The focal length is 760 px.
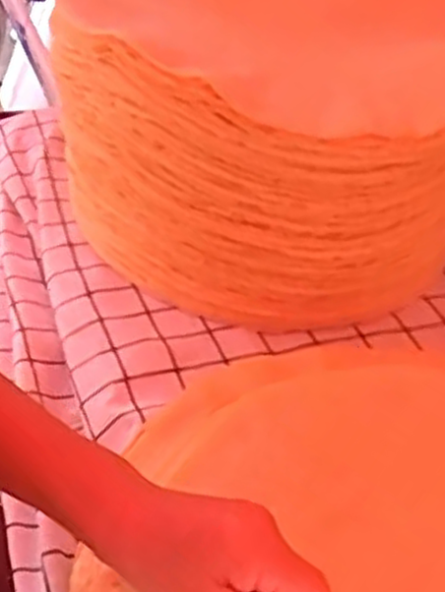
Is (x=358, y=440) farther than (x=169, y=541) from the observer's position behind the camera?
Yes

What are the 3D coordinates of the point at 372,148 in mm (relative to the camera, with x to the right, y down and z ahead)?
(99, -98, 525)

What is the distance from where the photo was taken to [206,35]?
28.69 inches

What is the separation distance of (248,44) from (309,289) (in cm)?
25.7

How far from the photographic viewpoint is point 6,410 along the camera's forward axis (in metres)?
0.379

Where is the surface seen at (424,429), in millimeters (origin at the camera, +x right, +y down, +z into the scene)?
(137, 91, 538)

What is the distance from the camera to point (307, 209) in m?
0.558

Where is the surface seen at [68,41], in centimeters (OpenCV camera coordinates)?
(-11.5, -19.0, 56.5)

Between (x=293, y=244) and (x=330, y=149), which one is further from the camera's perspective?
(x=293, y=244)

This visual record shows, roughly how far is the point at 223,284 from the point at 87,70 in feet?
0.646

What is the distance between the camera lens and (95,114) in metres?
0.576

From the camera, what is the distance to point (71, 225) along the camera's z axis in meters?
0.712

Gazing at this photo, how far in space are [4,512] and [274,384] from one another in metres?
0.216

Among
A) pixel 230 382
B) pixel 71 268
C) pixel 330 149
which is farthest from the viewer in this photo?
pixel 71 268

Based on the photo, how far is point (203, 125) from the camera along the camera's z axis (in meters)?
0.519

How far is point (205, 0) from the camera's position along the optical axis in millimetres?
733

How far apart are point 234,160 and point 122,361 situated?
183 millimetres

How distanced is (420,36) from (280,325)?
0.272m

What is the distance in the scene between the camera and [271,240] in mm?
581

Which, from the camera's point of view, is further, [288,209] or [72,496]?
[288,209]

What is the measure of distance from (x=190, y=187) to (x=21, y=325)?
0.208 metres

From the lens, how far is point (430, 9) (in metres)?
0.685

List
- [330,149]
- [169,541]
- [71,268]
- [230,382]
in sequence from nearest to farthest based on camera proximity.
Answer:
[169,541], [330,149], [230,382], [71,268]
